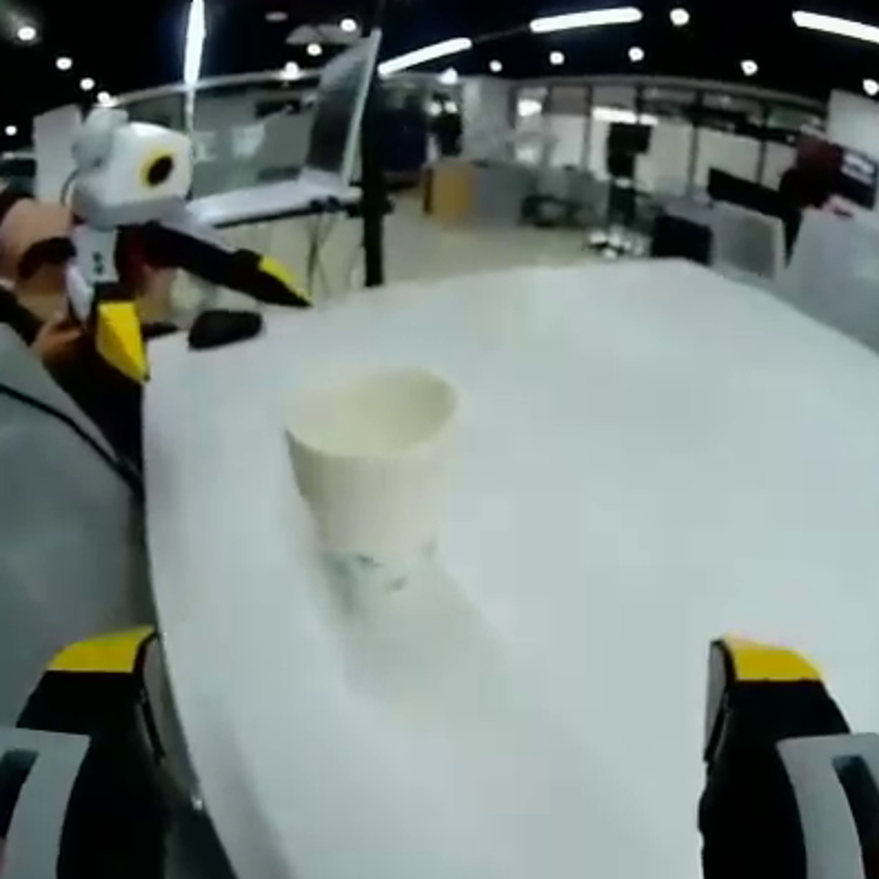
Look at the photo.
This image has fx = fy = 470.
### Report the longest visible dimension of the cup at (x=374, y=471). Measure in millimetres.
About 90 millimetres, I think.

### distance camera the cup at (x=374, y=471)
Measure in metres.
The cup at (x=374, y=471) sits about 0.166 metres away.

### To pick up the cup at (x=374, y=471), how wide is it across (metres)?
My estimate is 0.060 metres.

